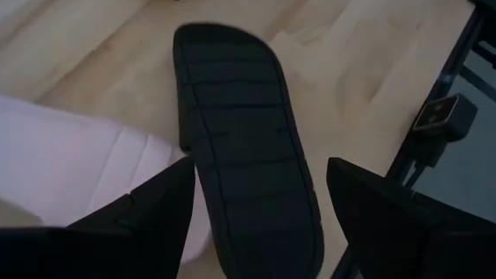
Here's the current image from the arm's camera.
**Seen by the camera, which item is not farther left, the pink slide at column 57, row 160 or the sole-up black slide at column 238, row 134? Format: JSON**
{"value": "the sole-up black slide"}

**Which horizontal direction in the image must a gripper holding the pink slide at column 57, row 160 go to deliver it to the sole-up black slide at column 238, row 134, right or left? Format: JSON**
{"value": "right"}

